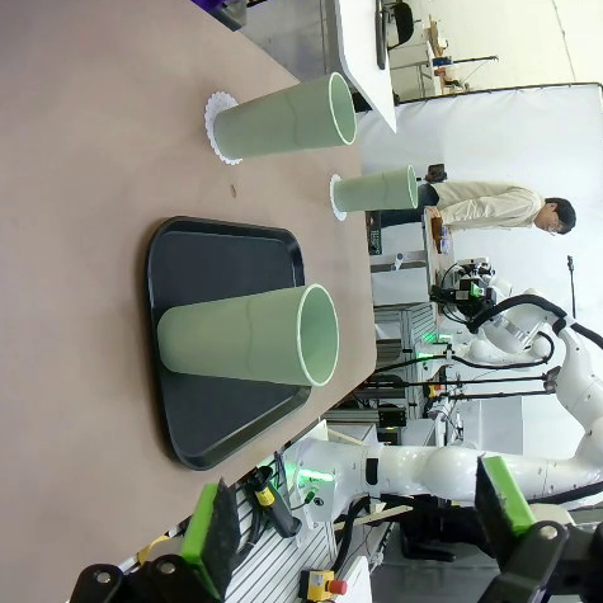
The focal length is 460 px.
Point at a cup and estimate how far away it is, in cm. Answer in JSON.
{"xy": [278, 335], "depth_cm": 35.4}
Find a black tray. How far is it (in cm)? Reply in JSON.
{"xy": [202, 260], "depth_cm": 49.3}
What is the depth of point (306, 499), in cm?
90.9
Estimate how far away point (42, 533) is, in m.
0.253
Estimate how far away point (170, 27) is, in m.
0.417
